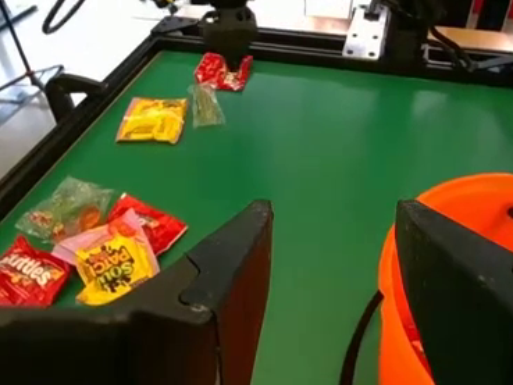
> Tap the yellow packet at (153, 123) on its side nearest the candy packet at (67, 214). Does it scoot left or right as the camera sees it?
right
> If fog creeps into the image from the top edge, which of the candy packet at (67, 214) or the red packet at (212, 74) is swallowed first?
the red packet
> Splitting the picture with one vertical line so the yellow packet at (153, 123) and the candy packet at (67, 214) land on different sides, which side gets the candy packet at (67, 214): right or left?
left
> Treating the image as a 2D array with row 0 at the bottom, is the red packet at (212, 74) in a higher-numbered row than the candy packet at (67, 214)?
yes
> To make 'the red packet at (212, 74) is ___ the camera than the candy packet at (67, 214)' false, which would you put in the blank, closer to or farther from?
closer to
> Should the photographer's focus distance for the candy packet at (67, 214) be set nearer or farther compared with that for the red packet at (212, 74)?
nearer
